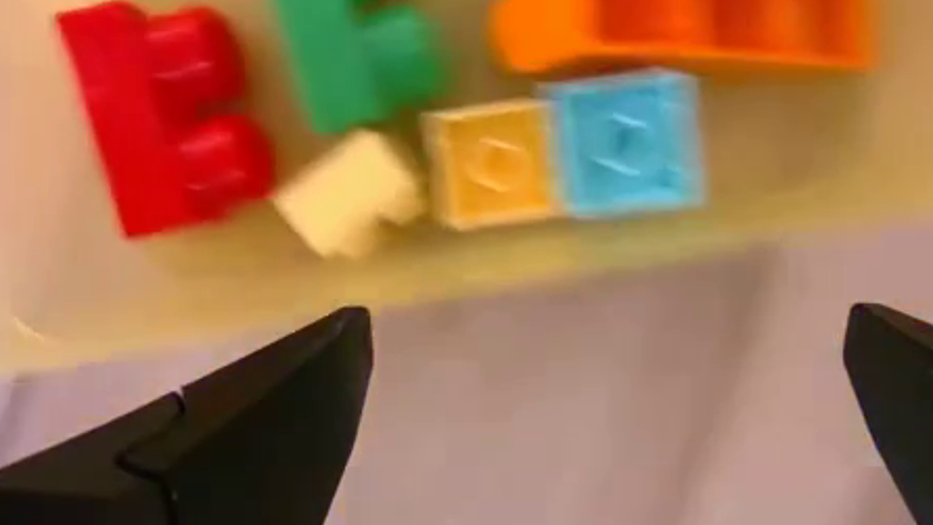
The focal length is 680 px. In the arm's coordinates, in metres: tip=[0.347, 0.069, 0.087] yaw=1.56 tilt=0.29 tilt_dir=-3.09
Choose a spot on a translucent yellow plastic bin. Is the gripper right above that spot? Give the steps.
Translucent yellow plastic bin: pixel (3, 323)
Where the gripper would land: (591, 255)
Error right in the picture ≈ -0.192 m
Error up in the picture ≈ -0.023 m
Picture right, in the arm's axes = (cos(yaw), sin(yaw)) = (cos(1.56), sin(1.56)) = (0.011, 1.000)
Picture up, in the arm's axes = (-sin(yaw), cos(yaw)) = (-1.000, 0.011)
Move = error right × picture right + error up × picture up = -0.192 × (0.011, 1.000) + (-0.023) × (-1.000, 0.011) = (0.021, -0.192) m
New position = tip + move = (0.347, 0.069) + (0.021, -0.192) = (0.368, -0.123) m
Length of the move = √(0.021² + (-0.192)²) = 0.193 m
Lined up (within 0.02 m)? 0.193 ≥ 0.02, so no
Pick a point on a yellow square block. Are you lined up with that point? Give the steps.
Yellow square block: pixel (490, 164)
Where the gripper would land: (591, 255)
Error right in the picture ≈ -0.027 m
Error up in the picture ≈ 0.028 m
Picture right, in the arm's axes = (cos(yaw), sin(yaw)) = (cos(1.56), sin(1.56)) = (0.011, 1.000)
Picture up, in the arm's axes = (-sin(yaw), cos(yaw)) = (-1.000, 0.011)
Move = error right × picture right + error up × picture up = -0.027 × (0.011, 1.000) + 0.028 × (-1.000, 0.011) = (-0.028, -0.027) m
New position = tip + move = (0.347, 0.069) + (-0.028, -0.027) = (0.319, 0.042) m
Length of the move = √((-0.028)² + (-0.027)²) = 0.039 m
Lined up (within 0.02 m)? 0.039 ≥ 0.02, so no
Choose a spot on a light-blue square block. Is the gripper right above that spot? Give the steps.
Light-blue square block: pixel (624, 145)
Where the gripper would land: (591, 255)
Error right in the picture ≈ 0.007 m
Error up in the picture ≈ 0.032 m
Picture right, in the arm's axes = (cos(yaw), sin(yaw)) = (cos(1.56), sin(1.56)) = (0.011, 1.000)
Picture up, in the arm's axes = (-sin(yaw), cos(yaw)) = (-1.000, 0.011)
Move = error right × picture right + error up × picture up = 0.007 × (0.011, 1.000) + 0.032 × (-1.000, 0.011) = (-0.032, 0.007) m
New position = tip + move = (0.347, 0.069) + (-0.032, 0.007) = (0.315, 0.076) m
Length of the move = √((-0.032)² + 0.007²) = 0.033 m
Lined up (within 0.02 m)? 0.033 ≥ 0.02, so no
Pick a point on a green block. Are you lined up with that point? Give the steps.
Green block: pixel (342, 3)
Where the gripper would land: (591, 255)
Error right in the picture ≈ -0.067 m
Error up in the picture ≈ 0.070 m
Picture right, in the arm's axes = (cos(yaw), sin(yaw)) = (cos(1.56), sin(1.56)) = (0.011, 1.000)
Picture up, in the arm's axes = (-sin(yaw), cos(yaw)) = (-1.000, 0.011)
Move = error right × picture right + error up × picture up = -0.067 × (0.011, 1.000) + 0.070 × (-1.000, 0.011) = (-0.071, -0.066) m
New position = tip + move = (0.347, 0.069) + (-0.071, -0.066) = (0.276, 0.003) m
Length of the move = √((-0.071)² + (-0.066)²) = 0.097 m
Lined up (within 0.02 m)? 0.097 ≥ 0.02, so no
